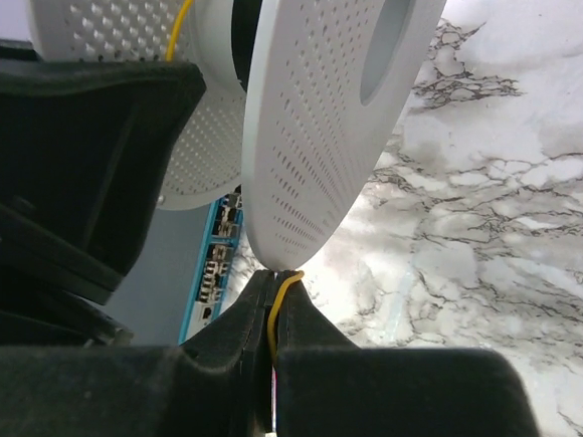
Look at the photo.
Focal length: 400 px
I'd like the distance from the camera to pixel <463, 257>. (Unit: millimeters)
Looks like 262 mm.
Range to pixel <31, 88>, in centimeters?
It's 8.1 cm away.
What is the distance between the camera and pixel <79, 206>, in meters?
I'd say 0.102 m.
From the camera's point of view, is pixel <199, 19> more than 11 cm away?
yes
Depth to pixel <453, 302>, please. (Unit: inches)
Depth: 10.3 in.
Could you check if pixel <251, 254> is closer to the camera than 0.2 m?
no
